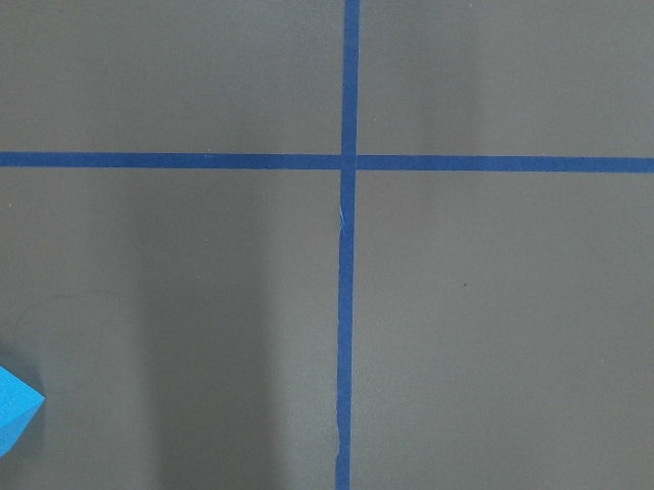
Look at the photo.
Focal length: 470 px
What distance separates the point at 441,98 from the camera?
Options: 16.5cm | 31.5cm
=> 31.5cm
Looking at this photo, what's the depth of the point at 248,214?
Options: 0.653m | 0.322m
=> 0.322m
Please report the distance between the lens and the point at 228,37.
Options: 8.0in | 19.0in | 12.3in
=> 12.3in
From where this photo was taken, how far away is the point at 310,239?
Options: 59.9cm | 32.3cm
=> 32.3cm
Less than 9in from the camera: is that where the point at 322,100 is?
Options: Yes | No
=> No
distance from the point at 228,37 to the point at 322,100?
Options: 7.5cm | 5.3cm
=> 7.5cm
